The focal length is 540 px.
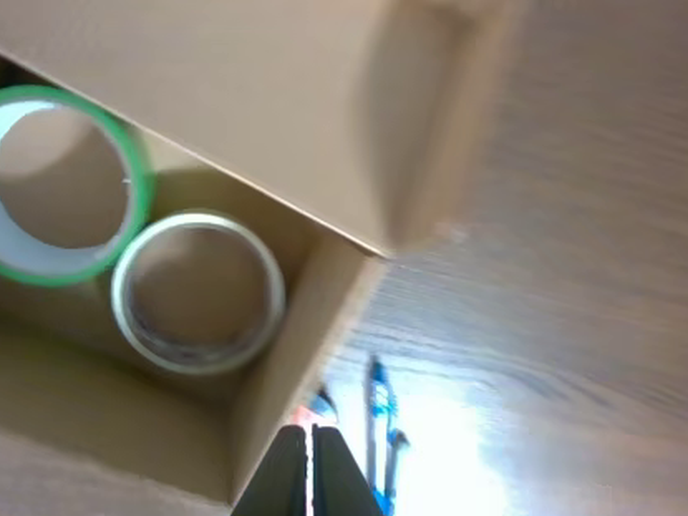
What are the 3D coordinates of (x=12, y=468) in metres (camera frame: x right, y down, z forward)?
(-0.201, 0.128, 0.313)

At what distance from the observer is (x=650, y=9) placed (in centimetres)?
33.9

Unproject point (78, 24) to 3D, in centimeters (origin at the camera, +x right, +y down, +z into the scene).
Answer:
(-9.9, -8.8, 19.4)

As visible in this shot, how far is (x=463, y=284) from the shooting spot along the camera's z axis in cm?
35.4

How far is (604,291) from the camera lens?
38.0 centimetres

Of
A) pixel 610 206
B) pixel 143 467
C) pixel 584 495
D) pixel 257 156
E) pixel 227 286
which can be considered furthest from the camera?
pixel 584 495

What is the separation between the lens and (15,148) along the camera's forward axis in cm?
27.4

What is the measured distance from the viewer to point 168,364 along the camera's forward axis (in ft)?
0.974

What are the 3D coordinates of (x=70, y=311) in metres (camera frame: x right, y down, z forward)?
(-0.157, 0.030, 0.298)

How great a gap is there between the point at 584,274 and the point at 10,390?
0.348 metres

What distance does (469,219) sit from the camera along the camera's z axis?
0.345 m

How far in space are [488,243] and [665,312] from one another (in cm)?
15.3

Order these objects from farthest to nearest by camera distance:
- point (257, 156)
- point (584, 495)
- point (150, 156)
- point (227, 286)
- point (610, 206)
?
1. point (584, 495)
2. point (610, 206)
3. point (227, 286)
4. point (150, 156)
5. point (257, 156)

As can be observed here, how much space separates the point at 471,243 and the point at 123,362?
0.742 ft

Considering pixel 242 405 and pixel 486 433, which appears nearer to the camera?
pixel 242 405

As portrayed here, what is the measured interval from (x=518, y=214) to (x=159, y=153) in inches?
8.78

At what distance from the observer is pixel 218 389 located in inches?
12.81

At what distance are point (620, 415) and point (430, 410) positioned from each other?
0.152 m

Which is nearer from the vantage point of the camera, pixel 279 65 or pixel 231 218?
pixel 279 65

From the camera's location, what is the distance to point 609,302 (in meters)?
0.384

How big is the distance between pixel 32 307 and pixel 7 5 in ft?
0.558

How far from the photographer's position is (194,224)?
0.296 m

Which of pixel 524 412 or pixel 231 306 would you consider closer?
pixel 231 306
